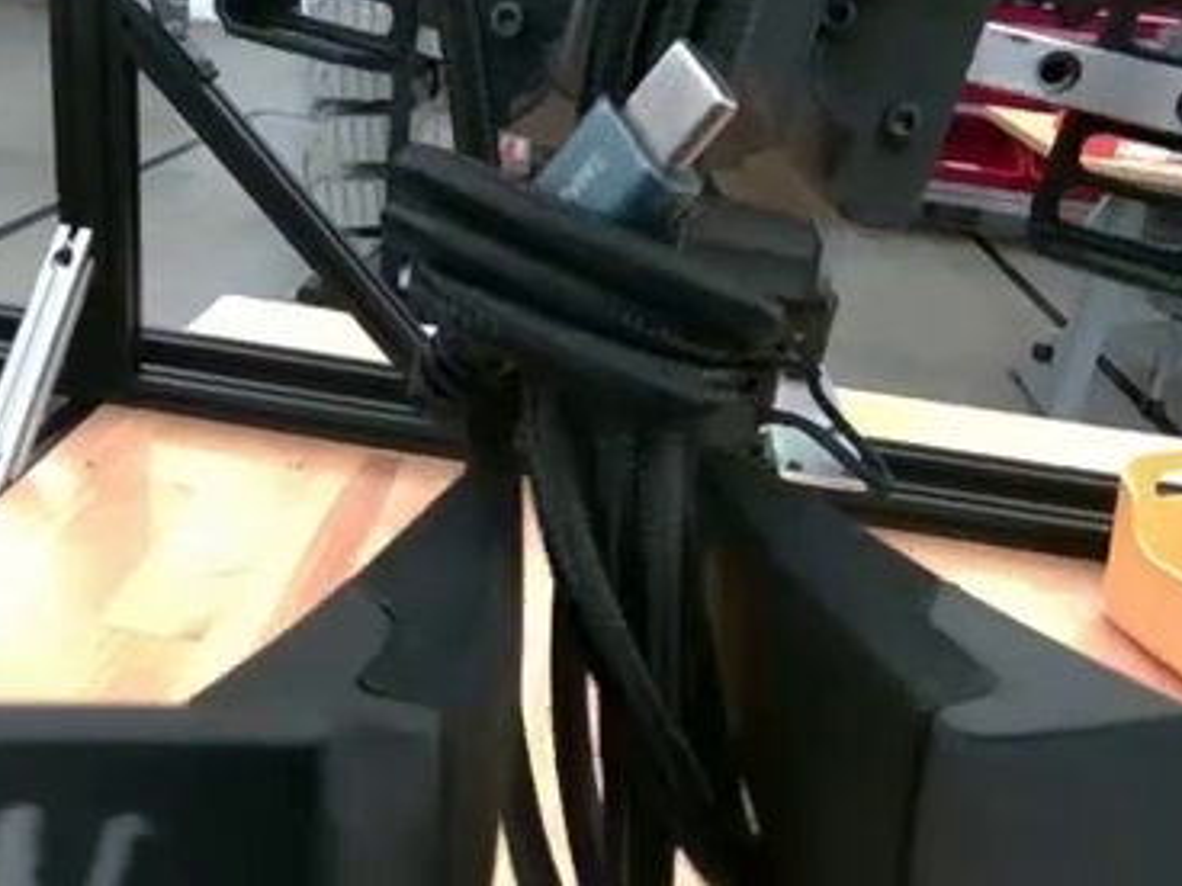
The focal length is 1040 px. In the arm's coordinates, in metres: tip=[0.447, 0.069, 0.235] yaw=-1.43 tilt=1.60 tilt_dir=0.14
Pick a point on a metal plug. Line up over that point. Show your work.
Metal plug: at (676, 110)
Where the gripper would land: (603, 485)
Gap right in the image ≈ 0.001 m
Gap up in the image ≈ -0.004 m
Image right, in the arm's axes = (cos(yaw), sin(yaw)) = (cos(-1.43), sin(-1.43)) = (0.140, -0.990)
Image up, in the arm's axes = (-sin(yaw), cos(yaw)) = (0.990, 0.140)
Move = gap right × image right + gap up × image up = 0.001 × (0.140, -0.990) + (-0.004) × (0.990, 0.140) = (-0.004, -0.002) m
Goal = tip + move = (0.447, 0.069) + (-0.004, -0.002) = (0.443, 0.067) m
Length of the move = √((-0.004)² + (-0.002)²) = 0.004 m
Lined up already (within 0.02 m)? 0.004 < 0.02, so yes
